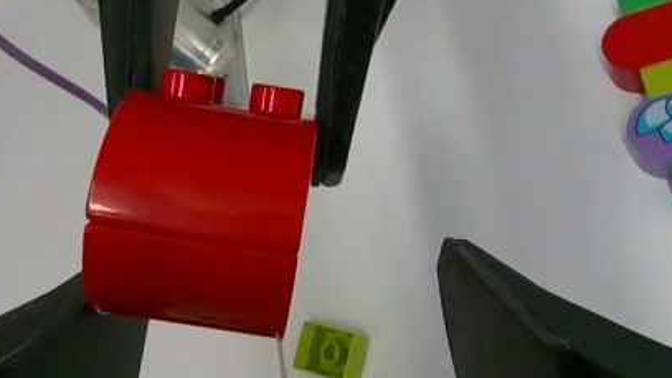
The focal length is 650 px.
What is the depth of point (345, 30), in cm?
11.1
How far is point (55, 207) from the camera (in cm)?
62.6
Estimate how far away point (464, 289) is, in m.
0.129
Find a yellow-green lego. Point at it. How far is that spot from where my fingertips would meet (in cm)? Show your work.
Where the fingertips would meet: at (295, 256), depth ~ 14.9 cm
Yellow-green lego: at (331, 352), depth ~ 42.2 cm
Ahead = object depth - fingertip depth = 42.2 - 14.9 = 27.3 cm
Right of the fingertips ~ 1.8 cm
Down from the fingertips ~ 10.2 cm
Total distance = sqrt(ahead**2 + right**2 + down**2) = sqrt(27.3**2 + 1.8**2 + 10.2**2) = 29.2 cm
